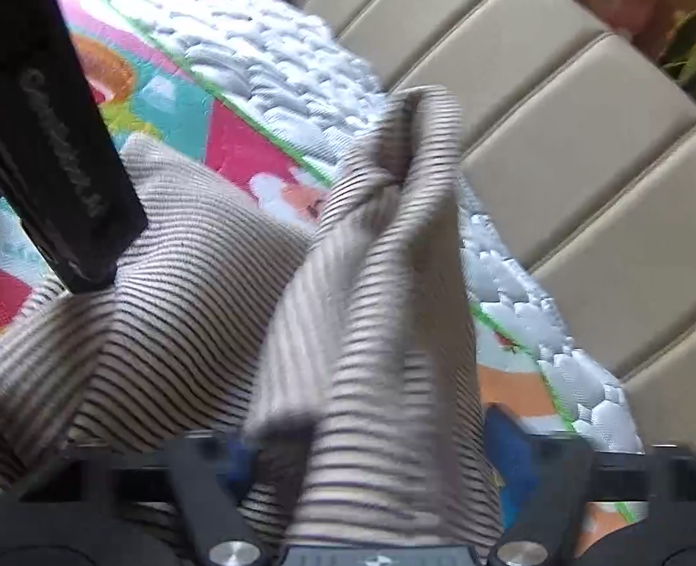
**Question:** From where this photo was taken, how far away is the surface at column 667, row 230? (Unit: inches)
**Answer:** 19.8

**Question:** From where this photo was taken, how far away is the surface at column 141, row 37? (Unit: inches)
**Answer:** 13.8

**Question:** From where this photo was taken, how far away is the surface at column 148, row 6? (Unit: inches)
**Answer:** 16.6

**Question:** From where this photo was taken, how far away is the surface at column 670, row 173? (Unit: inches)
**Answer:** 19.8

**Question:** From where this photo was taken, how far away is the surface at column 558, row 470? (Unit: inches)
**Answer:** 3.0

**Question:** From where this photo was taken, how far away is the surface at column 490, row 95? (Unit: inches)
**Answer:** 26.0

